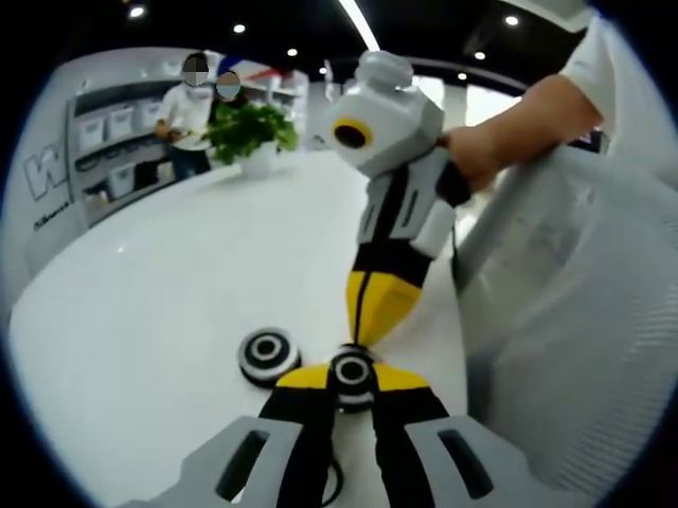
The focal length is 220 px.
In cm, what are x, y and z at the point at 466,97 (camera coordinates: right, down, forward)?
(255.4, -344.0, 334.7)

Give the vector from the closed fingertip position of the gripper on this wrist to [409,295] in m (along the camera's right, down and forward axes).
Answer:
(0.033, -0.038, 0.010)

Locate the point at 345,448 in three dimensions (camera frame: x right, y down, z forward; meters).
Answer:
(0.000, 0.106, 0.094)

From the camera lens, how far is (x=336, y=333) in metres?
0.17

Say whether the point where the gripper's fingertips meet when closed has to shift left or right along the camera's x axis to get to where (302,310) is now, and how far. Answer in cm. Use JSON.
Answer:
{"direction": "left", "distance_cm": 4.2}

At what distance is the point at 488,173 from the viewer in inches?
6.26

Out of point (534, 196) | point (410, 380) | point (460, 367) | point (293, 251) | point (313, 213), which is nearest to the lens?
point (410, 380)

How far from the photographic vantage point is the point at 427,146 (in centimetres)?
12.6

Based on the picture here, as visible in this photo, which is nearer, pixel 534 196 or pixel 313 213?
pixel 534 196

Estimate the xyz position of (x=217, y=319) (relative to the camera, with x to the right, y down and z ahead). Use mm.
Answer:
(-116, 54, 175)

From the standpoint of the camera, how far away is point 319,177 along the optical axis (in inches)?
26.95

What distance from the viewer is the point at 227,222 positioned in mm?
368

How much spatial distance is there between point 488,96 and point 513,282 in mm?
5376

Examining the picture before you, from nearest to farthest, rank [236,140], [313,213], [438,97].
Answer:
1. [313,213]
2. [236,140]
3. [438,97]

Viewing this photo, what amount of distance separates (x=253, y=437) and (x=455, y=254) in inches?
11.14

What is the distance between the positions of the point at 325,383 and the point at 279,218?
33.2 cm

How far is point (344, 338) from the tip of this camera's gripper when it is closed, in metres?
0.05

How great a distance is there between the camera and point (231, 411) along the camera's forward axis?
0.348 feet

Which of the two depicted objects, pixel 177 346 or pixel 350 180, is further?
pixel 350 180

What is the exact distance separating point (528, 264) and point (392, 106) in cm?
18.5

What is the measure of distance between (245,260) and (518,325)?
30.1 cm

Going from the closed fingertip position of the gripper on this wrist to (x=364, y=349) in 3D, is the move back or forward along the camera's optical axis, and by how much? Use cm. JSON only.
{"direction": "forward", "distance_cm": 2.1}

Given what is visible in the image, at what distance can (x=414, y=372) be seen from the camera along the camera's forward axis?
13.8 cm

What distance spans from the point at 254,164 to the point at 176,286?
624 mm

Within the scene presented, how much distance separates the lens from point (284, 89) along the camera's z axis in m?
2.92

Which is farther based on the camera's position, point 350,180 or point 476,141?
point 350,180

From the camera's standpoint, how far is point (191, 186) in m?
0.74
